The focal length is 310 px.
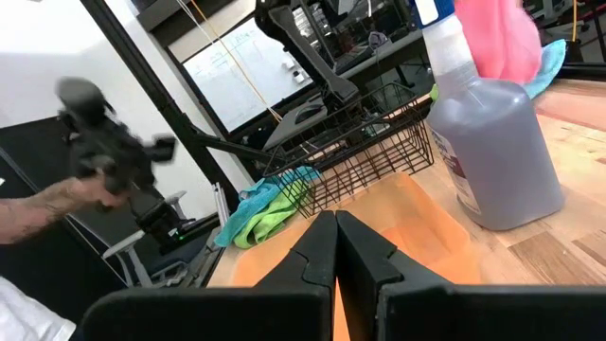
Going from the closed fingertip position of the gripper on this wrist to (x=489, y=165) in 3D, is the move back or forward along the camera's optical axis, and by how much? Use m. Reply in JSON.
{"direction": "forward", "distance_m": 0.174}

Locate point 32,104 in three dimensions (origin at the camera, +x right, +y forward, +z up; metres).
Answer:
(-2.030, 2.233, 0.496)

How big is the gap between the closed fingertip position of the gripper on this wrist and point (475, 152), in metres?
0.224

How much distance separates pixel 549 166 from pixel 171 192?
2924 mm

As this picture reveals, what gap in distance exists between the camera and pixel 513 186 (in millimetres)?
288

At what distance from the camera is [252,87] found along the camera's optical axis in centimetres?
366.7

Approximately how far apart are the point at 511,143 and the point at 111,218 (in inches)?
89.16

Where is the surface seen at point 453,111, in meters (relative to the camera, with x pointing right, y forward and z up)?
(0.127, 0.270, 0.054)

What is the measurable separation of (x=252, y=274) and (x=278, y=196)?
0.855 ft

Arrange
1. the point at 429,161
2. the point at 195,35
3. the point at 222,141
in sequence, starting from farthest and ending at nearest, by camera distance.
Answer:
the point at 195,35 > the point at 222,141 > the point at 429,161

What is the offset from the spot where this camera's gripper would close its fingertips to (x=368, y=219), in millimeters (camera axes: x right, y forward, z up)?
(71, 313, -46)

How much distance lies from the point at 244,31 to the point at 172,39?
79.9 centimetres

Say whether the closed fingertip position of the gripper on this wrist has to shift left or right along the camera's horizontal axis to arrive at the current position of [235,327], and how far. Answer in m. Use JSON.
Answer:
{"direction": "left", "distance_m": 0.019}

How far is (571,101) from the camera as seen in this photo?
460 millimetres

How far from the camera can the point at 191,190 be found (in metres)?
2.868

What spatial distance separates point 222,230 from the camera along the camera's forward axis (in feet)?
2.171

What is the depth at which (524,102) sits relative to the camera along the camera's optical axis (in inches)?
10.18

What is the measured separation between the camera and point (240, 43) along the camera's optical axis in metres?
3.472

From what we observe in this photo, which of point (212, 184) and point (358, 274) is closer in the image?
point (358, 274)

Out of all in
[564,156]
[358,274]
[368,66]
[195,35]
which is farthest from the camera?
[195,35]

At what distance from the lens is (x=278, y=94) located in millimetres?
3728

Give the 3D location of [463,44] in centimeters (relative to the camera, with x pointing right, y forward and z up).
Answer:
(13.6, 27.0, 11.3)

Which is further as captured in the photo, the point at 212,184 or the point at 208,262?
the point at 212,184

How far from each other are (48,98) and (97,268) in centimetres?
134.1

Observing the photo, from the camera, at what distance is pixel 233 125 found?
383.5 centimetres

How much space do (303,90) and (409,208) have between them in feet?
11.515

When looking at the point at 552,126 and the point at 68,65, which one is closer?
the point at 552,126
